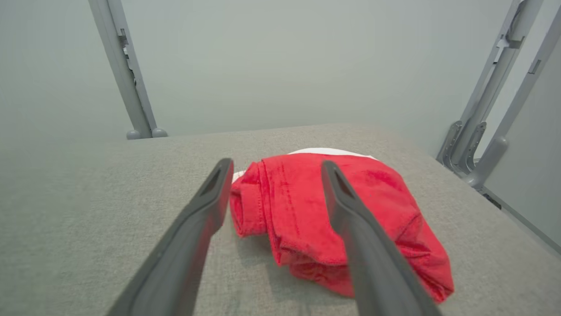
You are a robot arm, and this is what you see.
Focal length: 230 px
Input: If I'm looking through this camera, how far away is the spot at (74, 93) in m?
Output: 0.550
Input: Need depth of the spot at (203, 163) from the camera. (Unit: m)
Output: 0.298
Input: I'd like to know the distance between the spot at (212, 211) and the spot at (425, 199). (Unit: m)
Output: 0.256
Input: camera to the spot at (450, 150) longer than camera to the spot at (116, 283)?
Output: Yep.
